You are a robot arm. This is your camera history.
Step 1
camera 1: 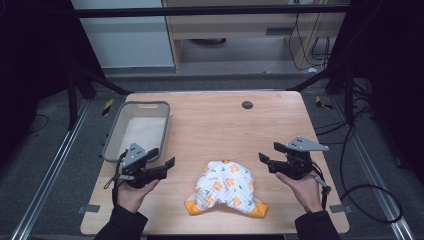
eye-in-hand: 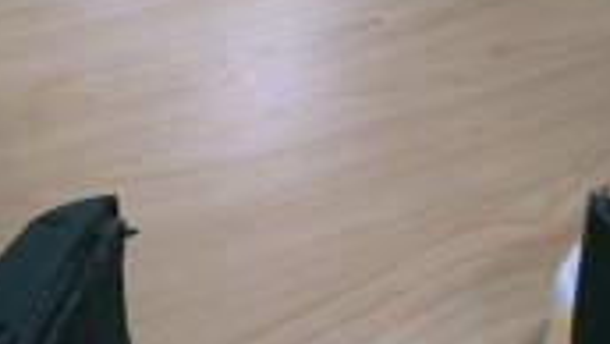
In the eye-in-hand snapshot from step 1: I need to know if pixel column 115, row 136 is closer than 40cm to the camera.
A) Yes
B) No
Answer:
A)
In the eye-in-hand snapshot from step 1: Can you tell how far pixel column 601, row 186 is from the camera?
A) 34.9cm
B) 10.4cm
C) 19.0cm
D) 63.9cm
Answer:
A)
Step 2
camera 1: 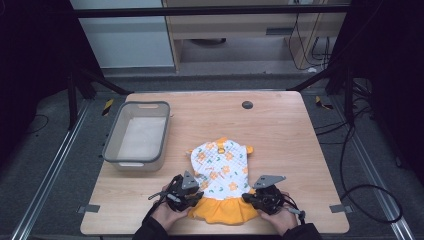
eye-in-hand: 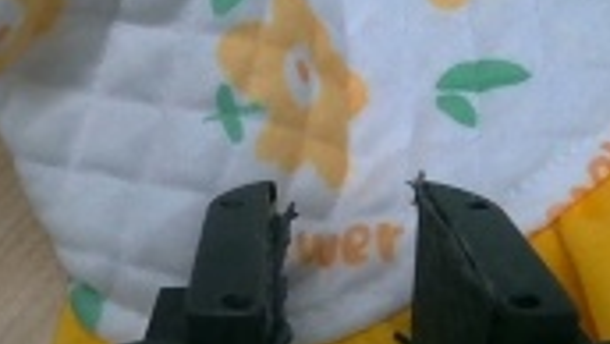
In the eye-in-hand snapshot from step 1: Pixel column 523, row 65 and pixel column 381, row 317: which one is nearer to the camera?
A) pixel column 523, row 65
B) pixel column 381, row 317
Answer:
B)
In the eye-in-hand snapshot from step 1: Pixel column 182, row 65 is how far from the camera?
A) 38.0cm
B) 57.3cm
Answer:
A)
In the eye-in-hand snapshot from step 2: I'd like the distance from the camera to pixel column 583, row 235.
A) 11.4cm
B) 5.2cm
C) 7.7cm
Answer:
A)
